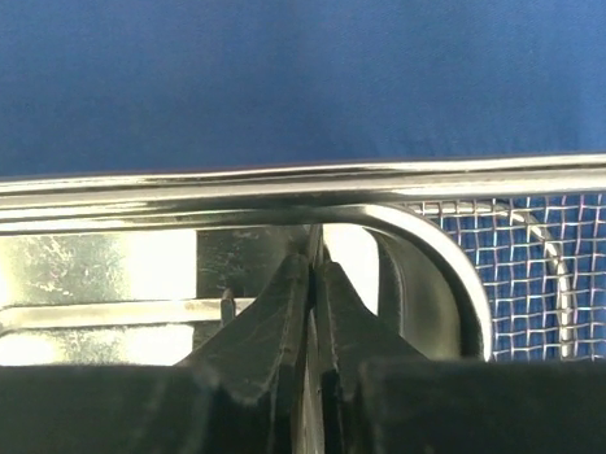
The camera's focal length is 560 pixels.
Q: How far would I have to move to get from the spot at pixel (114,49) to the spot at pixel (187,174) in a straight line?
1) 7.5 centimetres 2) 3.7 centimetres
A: 1
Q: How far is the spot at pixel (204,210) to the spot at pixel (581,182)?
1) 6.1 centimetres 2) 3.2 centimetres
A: 1
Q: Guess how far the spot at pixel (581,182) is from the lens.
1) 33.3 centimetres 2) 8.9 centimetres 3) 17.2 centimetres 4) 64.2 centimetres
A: 2
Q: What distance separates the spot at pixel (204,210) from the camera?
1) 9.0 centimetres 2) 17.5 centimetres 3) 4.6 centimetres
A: 1
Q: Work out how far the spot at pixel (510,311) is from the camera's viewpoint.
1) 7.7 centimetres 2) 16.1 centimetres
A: 2
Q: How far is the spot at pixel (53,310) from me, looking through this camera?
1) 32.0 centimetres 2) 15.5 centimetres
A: 2
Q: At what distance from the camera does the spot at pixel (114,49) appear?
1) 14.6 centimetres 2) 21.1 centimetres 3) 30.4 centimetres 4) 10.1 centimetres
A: 1
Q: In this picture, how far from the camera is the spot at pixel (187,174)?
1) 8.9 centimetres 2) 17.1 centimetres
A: 1
